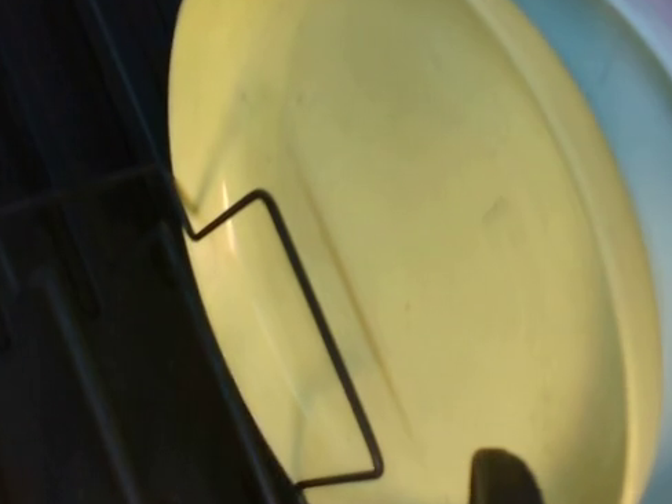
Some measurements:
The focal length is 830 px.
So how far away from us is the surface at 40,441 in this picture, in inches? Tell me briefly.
I'd estimate 11 in.

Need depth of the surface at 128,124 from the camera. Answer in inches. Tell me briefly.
It's roughly 13 in from the lens.

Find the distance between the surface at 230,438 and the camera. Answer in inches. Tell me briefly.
Roughly 12 in from the viewpoint.

